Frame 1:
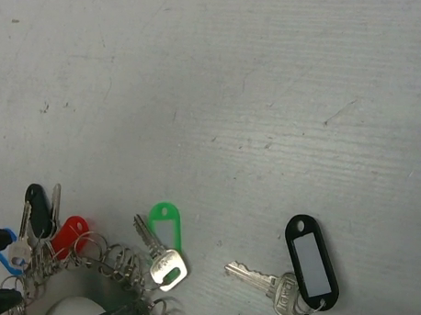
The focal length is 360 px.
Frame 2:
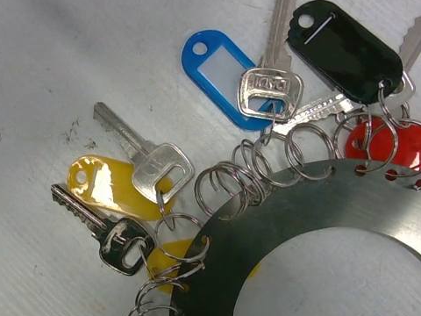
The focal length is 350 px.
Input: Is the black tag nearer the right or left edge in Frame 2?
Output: right
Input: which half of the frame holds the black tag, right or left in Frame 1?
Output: right
